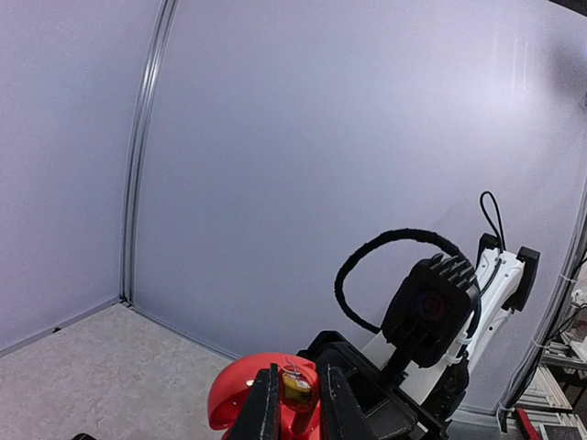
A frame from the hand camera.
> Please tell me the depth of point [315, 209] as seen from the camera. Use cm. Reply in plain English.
The z-distance from the camera to point [315, 209] is 64.2 cm.
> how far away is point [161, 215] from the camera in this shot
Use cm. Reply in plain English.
The distance between the lens and point [161, 215] is 75.9 cm.
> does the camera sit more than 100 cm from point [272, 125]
no
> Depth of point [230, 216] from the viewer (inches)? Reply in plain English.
Point [230, 216] sits 27.6 in from the camera.
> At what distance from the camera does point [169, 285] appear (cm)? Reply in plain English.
From where the picture was taken, point [169, 285] is about 78.2 cm away.
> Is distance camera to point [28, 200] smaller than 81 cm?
yes
